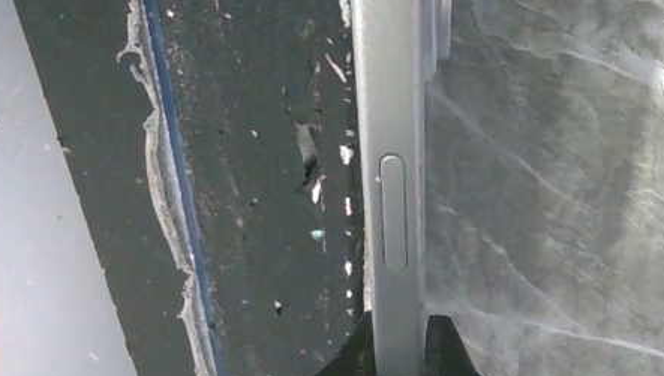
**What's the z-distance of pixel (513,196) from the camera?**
Approximately 0.148 m.

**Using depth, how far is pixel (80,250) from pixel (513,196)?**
Approximately 0.189 m.

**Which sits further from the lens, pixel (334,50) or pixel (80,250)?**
Pixel (80,250).

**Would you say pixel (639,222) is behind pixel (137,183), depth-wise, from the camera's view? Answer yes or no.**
No.

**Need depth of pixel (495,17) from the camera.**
Approximately 0.130 m.

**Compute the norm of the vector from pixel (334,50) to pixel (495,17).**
Approximately 0.041 m.

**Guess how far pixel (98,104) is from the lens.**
Approximately 0.215 m.

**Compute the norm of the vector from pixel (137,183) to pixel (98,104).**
Approximately 0.027 m.

